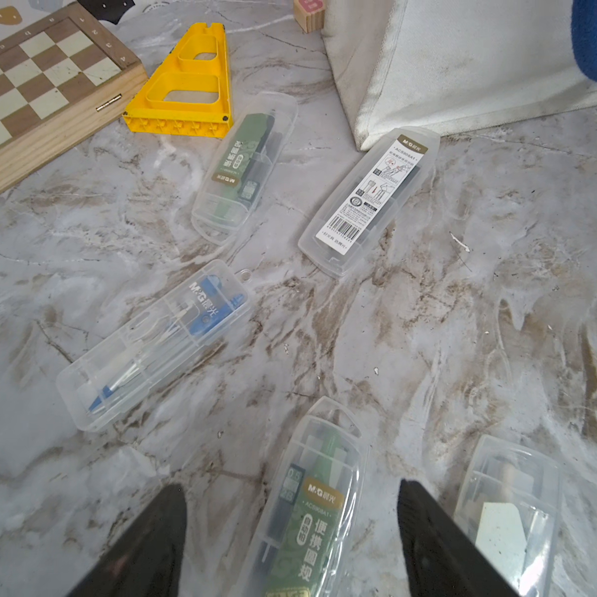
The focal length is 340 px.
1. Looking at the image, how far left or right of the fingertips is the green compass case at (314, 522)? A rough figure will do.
right by 10 millimetres
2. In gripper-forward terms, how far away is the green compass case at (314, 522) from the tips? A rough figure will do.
roughly 46 millimetres
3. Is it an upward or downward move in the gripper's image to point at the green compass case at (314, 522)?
down
